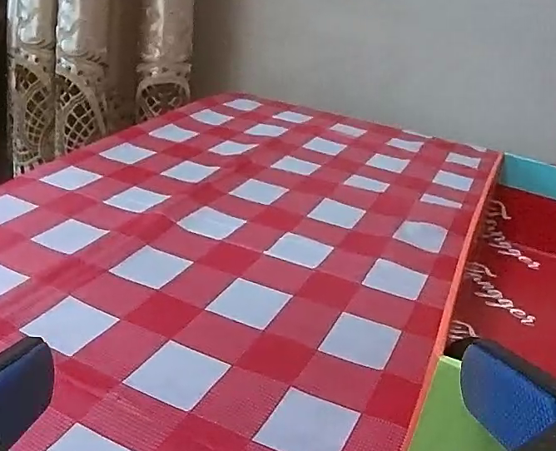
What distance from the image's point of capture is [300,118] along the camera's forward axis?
0.585 metres

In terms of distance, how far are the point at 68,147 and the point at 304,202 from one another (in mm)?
317

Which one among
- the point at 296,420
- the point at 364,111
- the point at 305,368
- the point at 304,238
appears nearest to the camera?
the point at 296,420

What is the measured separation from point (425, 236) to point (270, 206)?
99mm

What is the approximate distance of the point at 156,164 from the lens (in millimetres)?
438

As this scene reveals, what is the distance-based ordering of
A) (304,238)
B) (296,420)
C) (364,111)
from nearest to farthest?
(296,420), (304,238), (364,111)

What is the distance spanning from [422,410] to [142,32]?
557 mm

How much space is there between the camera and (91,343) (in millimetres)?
245

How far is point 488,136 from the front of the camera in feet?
1.974

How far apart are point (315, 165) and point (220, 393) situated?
0.884 ft

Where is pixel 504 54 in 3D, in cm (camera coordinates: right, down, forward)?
(22.5, -16.6, 56.9)

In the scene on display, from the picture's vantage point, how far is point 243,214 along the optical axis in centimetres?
37.8

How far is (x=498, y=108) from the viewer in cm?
58.8

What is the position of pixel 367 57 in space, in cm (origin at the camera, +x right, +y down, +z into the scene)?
(9.4, -17.4, 62.8)

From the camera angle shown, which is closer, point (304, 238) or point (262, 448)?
point (262, 448)

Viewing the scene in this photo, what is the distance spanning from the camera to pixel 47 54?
0.593 metres

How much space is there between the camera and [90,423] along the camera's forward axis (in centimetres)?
20.5

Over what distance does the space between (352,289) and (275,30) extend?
1.396ft

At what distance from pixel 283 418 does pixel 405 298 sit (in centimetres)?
11.2

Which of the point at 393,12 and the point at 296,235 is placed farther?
the point at 393,12

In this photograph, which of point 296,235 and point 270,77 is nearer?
point 296,235

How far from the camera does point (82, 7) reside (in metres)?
0.566

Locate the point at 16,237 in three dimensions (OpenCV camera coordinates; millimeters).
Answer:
(-141, 8, 315)
